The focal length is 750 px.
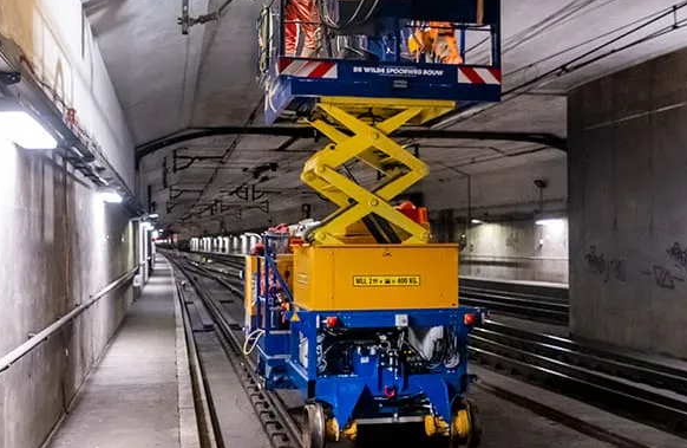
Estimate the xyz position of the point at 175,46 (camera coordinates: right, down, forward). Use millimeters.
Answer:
(-2787, -2934, 12623)

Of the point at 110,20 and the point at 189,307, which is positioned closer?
the point at 110,20

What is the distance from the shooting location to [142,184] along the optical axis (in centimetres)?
2707

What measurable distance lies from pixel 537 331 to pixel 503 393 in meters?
6.81

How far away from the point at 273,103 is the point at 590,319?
10448mm

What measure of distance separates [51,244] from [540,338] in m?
11.0

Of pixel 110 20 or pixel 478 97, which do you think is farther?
pixel 110 20

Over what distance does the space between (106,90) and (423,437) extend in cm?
812

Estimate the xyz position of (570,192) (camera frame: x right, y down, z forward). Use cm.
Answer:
(501, -70, 1654)

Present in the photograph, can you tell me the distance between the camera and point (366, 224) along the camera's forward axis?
309 inches

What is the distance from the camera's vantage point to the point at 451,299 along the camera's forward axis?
7286mm

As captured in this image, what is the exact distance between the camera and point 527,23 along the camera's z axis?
11491 mm

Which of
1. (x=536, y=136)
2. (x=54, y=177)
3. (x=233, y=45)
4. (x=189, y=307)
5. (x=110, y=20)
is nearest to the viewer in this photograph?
(x=54, y=177)

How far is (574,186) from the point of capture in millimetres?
16372

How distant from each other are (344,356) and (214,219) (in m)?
62.7

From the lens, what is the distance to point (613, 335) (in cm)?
1493

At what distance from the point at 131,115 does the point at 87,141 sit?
861 cm

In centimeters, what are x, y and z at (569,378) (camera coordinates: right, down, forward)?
(360, 246, 1187)

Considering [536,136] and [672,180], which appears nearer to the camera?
[672,180]

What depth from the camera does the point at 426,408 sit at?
7.41 meters

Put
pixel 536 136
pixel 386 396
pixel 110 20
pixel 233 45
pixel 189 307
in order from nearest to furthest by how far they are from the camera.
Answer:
pixel 386 396, pixel 110 20, pixel 233 45, pixel 536 136, pixel 189 307

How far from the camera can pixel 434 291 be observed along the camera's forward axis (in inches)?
285

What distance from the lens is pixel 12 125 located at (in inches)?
219
